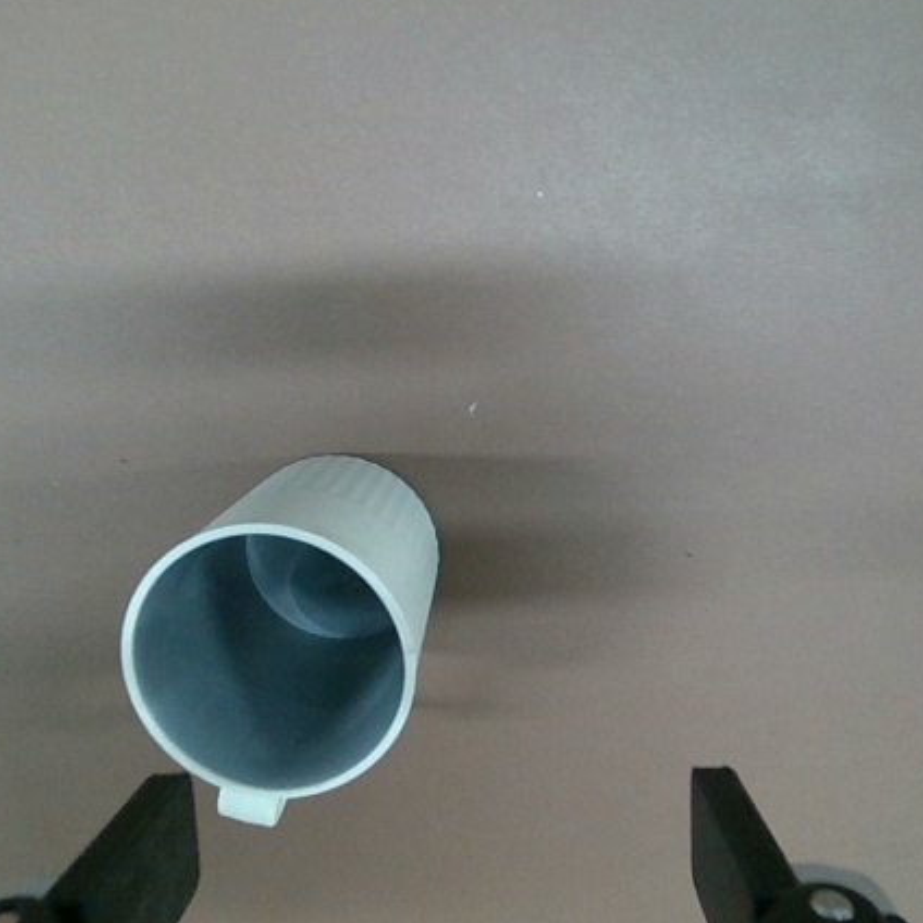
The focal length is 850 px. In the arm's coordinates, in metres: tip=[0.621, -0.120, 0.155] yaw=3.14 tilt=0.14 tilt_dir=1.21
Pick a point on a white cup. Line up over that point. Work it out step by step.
White cup: pixel (275, 625)
Spot straight below the gripper: (489, 527)
Error right in the picture ≈ -0.083 m
Error up in the picture ≈ -0.036 m
Picture right, in the arm's axes = (cos(yaw), sin(yaw)) = (cos(3.14), sin(3.14)) = (-1.000, 0.002)
Picture up, in the arm's axes = (-sin(yaw), cos(yaw)) = (-0.002, -1.000)
Move = error right × picture right + error up × picture up = -0.083 × (-1.000, 0.002) + (-0.036) × (-0.002, -1.000) = (0.083, 0.036) m
Goal = tip + move = (0.621, -0.120) + (0.083, 0.036) = (0.704, -0.084) m
Distance to move = √(0.083² + 0.036²) = 0.090 m
Already lined up (within 0.02 m)? 0.090 ≥ 0.02, so no
